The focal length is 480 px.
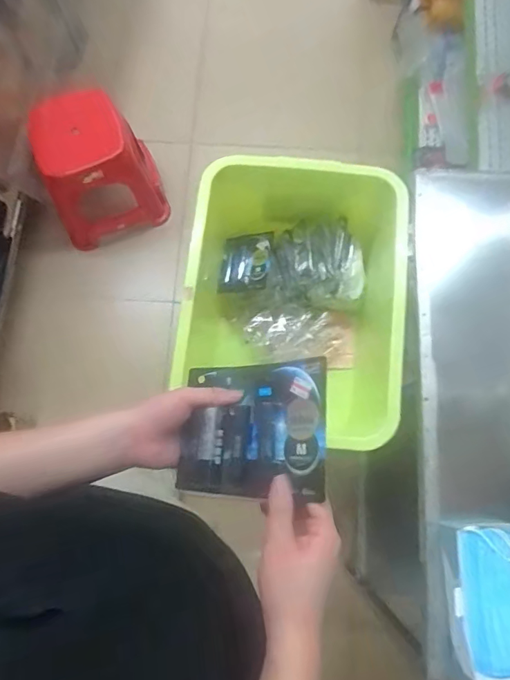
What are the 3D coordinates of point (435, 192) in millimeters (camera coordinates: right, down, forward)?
(319, -261, 855)

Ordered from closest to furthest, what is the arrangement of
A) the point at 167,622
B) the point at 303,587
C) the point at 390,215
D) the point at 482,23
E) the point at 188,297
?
the point at 303,587 < the point at 167,622 < the point at 188,297 < the point at 390,215 < the point at 482,23

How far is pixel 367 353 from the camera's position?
1.033 meters

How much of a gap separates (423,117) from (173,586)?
157.1 centimetres

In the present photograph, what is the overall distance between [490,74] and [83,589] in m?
1.440

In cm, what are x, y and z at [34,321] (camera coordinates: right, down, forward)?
(-76.5, -6.3, 167.7)

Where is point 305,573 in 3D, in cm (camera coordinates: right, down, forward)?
(4.2, 19.4, 40.1)

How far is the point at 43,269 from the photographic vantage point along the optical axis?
1651 mm

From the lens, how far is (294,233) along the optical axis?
1.009m

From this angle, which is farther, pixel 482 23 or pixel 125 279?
pixel 125 279

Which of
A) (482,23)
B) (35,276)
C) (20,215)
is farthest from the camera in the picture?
(35,276)

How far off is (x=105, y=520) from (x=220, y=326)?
21.91 inches

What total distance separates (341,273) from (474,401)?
0.345 m

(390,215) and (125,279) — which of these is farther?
(125,279)

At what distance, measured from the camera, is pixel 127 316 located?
1685mm

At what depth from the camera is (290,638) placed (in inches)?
15.20

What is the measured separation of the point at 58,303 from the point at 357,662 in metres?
1.462

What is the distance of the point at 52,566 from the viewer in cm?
52.9

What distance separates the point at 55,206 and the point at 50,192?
0.059m

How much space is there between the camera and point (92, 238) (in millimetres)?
1626

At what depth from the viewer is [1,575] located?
0.504 meters

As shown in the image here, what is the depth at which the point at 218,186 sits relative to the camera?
0.928 m

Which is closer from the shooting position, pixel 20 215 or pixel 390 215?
pixel 390 215
